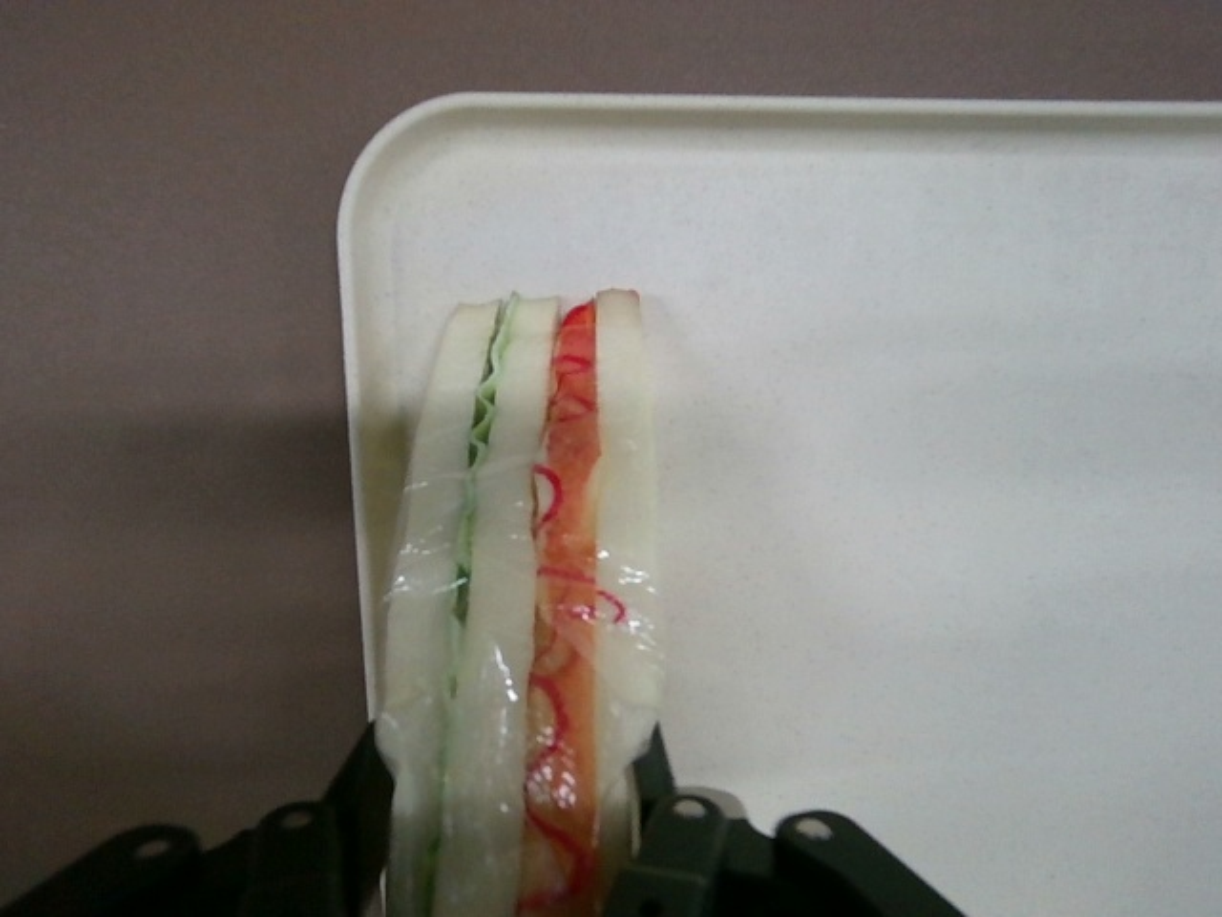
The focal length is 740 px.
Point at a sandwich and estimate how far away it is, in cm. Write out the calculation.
Location: (526, 631)
Edges: (386, 603), (657, 603)
Size in the image = 657 − 386 = 271 px
Physical size ≈ 5.3 cm
Depth = focal length × physical size / size in the image = 740 × 5.3 / 271 = 14.5 cm
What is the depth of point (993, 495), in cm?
21.0
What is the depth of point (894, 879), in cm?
9.7
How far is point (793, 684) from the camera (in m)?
0.216
